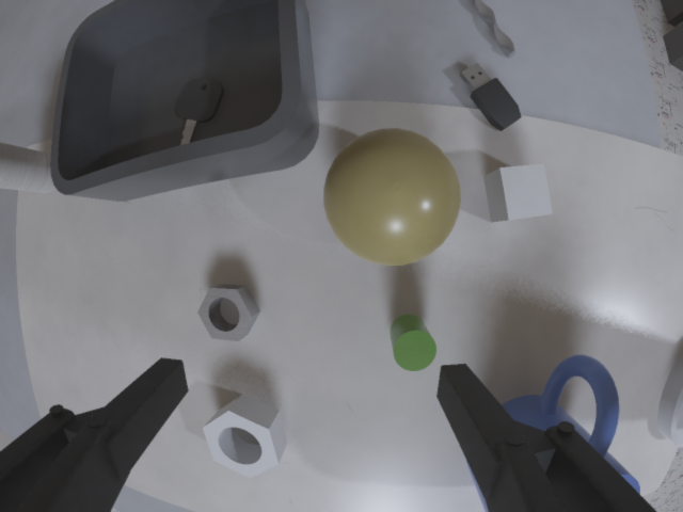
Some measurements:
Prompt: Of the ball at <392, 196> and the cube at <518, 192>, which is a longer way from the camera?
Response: The cube.

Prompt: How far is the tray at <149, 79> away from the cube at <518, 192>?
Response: 21.2 cm.

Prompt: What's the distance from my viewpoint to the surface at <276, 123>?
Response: 11.6 cm.

